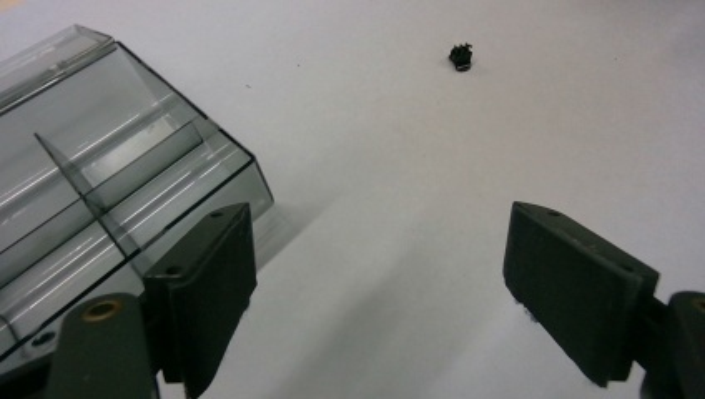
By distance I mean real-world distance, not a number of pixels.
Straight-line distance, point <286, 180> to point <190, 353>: 137 millimetres.
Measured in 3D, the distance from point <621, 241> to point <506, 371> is 84 millimetres.
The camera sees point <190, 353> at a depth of 66 millimetres.
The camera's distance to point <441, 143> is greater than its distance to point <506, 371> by 58 millimetres.
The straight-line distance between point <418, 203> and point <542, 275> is 106 millimetres.
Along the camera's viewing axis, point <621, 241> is 167 millimetres out.
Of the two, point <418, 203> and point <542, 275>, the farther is point <418, 203>.
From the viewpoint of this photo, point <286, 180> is 197 millimetres away.
